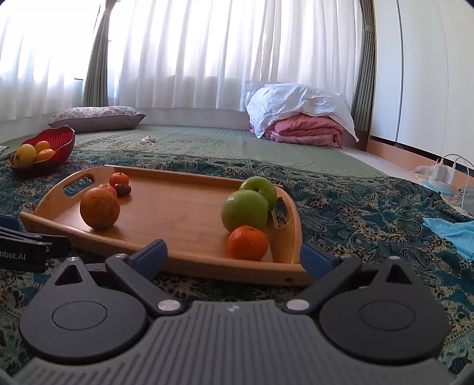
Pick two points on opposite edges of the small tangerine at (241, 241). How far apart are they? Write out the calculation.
True size ≈ 4.2 cm
Edge pixels: (227, 240), (268, 244)
Apparent size = √((268 − 227)² + (244 − 240)²) = 41 px
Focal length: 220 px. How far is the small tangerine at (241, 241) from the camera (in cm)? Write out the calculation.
Depth = focal length × true size ÷ apparent size = 220 × 4.2 ÷ 41 = 22.5 cm
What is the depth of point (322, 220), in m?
0.342
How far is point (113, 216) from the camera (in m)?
0.236
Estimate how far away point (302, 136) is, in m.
1.312
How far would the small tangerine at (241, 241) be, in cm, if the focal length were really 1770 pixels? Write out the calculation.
Depth = focal length × true size ÷ apparent size = 1770 × 4.2 ÷ 41 = 181.3 cm
